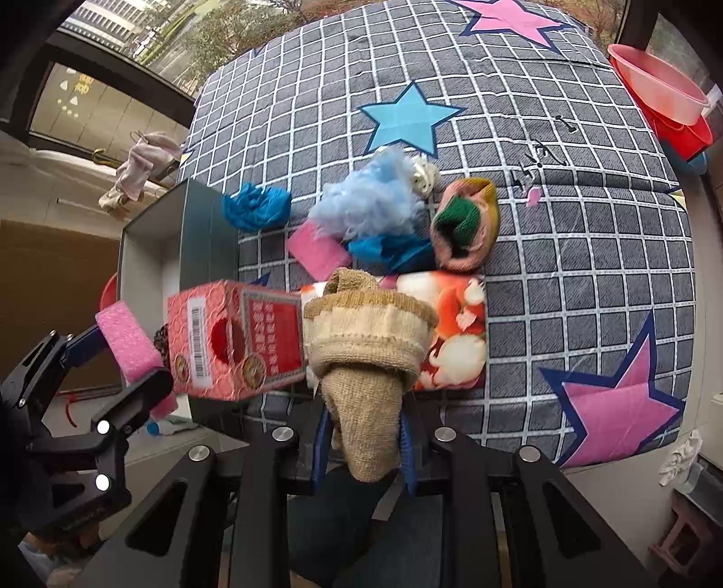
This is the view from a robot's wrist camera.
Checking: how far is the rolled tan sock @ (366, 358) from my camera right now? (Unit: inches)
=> 3.4 inches.
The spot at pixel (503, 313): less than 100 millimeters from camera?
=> No.
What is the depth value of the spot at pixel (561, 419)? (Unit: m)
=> 0.207 meters.
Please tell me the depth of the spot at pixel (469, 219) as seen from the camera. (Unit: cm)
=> 17.5 centimeters.
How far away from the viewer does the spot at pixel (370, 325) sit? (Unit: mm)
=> 89 millimeters.
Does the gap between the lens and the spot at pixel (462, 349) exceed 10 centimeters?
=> Yes.
